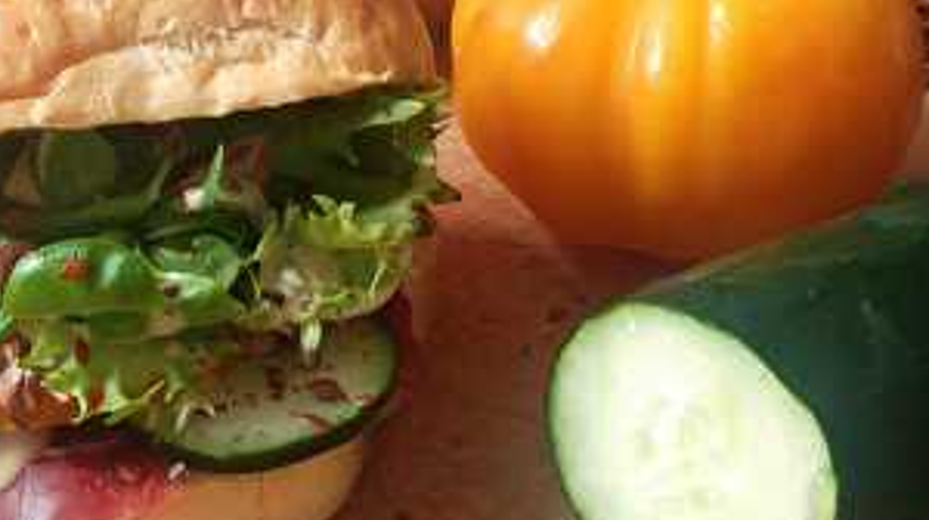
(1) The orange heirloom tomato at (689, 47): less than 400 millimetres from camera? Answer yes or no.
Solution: No
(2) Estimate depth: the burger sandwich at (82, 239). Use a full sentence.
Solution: From the viewpoint of this photo, the burger sandwich at (82, 239) is 438 millimetres away.
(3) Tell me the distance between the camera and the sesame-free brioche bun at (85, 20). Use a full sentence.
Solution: The distance from the camera to the sesame-free brioche bun at (85, 20) comes out to 442 millimetres.
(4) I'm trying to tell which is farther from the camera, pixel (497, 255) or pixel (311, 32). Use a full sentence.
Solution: Seen from the camera, of pixel (497, 255) and pixel (311, 32) the further one is pixel (497, 255).
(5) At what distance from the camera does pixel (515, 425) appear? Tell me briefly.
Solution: Along the camera's viewing axis, pixel (515, 425) is 487 millimetres out.
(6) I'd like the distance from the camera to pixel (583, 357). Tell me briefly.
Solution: Pixel (583, 357) sits 438 millimetres from the camera.
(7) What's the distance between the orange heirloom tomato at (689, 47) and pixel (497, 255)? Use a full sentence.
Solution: Measured in 3D, the distance from the orange heirloom tomato at (689, 47) to pixel (497, 255) is 66 millimetres.
